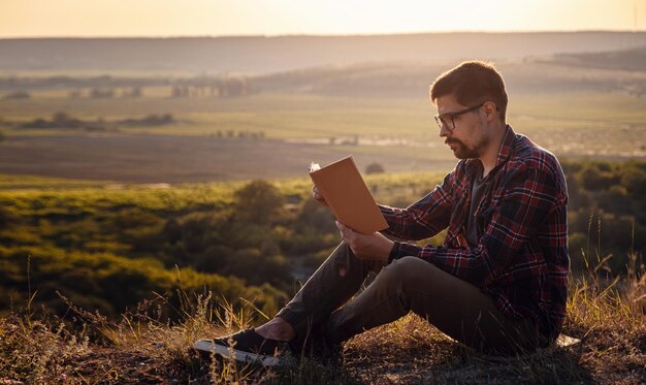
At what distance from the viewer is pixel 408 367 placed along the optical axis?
4.07 m

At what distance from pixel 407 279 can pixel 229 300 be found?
18.6 metres

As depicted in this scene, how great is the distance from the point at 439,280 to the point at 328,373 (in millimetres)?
655

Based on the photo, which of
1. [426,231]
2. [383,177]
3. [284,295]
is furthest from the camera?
[383,177]

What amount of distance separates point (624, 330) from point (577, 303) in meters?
0.54

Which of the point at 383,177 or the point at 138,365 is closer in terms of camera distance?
the point at 138,365

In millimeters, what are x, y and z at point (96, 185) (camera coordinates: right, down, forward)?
(-19537, -623, 72188)

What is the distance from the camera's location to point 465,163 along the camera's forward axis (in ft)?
13.7

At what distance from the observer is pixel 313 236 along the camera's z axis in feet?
105

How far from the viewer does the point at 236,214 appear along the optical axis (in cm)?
3638

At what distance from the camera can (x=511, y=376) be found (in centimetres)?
376

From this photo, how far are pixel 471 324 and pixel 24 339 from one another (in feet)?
7.44

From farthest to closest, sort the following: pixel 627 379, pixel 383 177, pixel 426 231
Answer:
1. pixel 383 177
2. pixel 426 231
3. pixel 627 379

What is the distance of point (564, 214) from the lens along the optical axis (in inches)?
148

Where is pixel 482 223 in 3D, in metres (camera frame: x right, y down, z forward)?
(0.74, 0.14, 3.87)

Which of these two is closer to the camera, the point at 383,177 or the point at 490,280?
the point at 490,280

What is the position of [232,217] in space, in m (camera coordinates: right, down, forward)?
(-3.88, 1.06, 35.97)

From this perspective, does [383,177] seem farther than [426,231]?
Yes

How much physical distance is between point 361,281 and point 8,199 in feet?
124

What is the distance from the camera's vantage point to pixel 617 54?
73.9 metres

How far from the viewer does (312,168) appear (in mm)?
4031

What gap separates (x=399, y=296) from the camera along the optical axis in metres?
3.80

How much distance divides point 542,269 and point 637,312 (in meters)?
1.34
